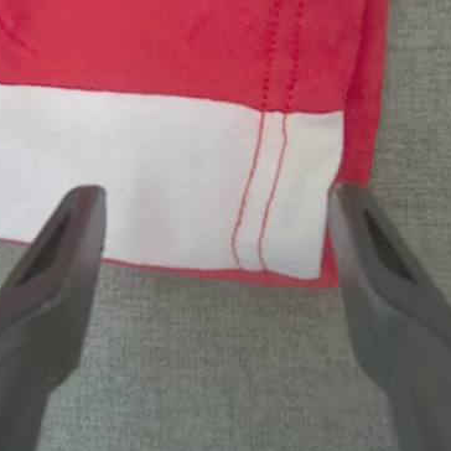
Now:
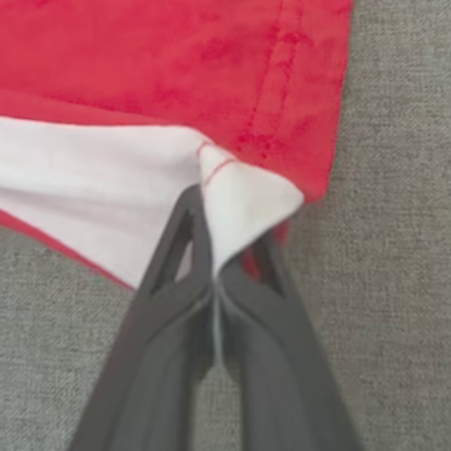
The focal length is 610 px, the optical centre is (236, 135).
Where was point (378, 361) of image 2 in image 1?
out of view
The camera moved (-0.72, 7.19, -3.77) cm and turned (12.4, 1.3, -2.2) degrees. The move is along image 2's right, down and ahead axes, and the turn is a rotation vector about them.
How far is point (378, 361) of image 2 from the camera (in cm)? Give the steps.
Same point in image 1: out of view, so can't triangulate
Depth ≈ 13.6 cm
